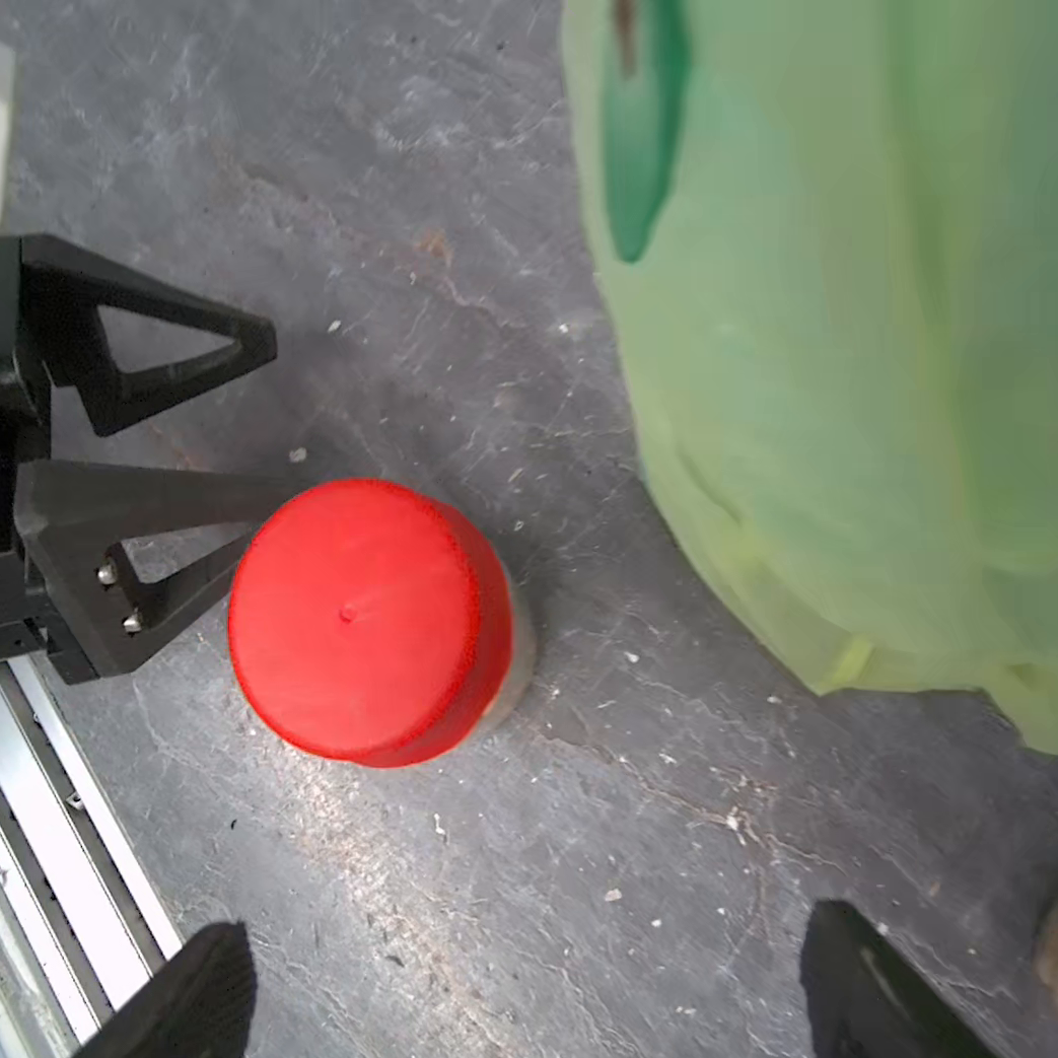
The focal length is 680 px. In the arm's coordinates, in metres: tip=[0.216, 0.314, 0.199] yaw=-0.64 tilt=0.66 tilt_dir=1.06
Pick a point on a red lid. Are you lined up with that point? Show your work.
Red lid: at (361, 617)
Spot straight below the gripper: (559, 814)
Gap right in the picture: about -0.043 m
Gap up in the picture: about 0.056 m
Picture right, in the arm's axes = (cos(yaw), sin(yaw)) = (cos(-0.64), sin(-0.64)) = (0.802, -0.597)
Picture up, in the arm's axes = (-sin(yaw), cos(yaw)) = (0.597, 0.802)
Move = gap right * picture right + gap up * picture up = -0.043 * (0.802, -0.597) + 0.056 * (0.597, 0.802) = (-0.001, 0.071) m
Goal = tip + move = (0.216, 0.314) + (-0.001, 0.071) = (0.215, 0.385) m
Distance to move = sqrt((-0.001)^2 + 0.071^2) = 0.071 m
Lined up (within 0.02 m)? 0.071 >= 0.02, so no
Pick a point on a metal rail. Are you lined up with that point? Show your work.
Metal rail: at (59, 823)
Spot straight below the gripper: (559, 814)
Gap right in the picture: about -0.223 m
Gap up in the picture: about -0.008 m
Picture right, in the arm's axes = (cos(yaw), sin(yaw)) = (cos(-0.64), sin(-0.64)) = (0.802, -0.597)
Picture up, in the arm's axes = (-sin(yaw), cos(yaw)) = (0.597, 0.802)
Move = gap right * picture right + gap up * picture up = -0.223 * (0.802, -0.597) + (-0.008) * (0.597, 0.802) = (-0.184, 0.127) m
Goal = tip + move = (0.216, 0.314) + (-0.184, 0.127) = (0.032, 0.441) m
Distance to move = sqrt((-0.184)^2 + 0.127^2) = 0.224 m
Lined up (within 0.02 m)? 0.224 >= 0.02, so no
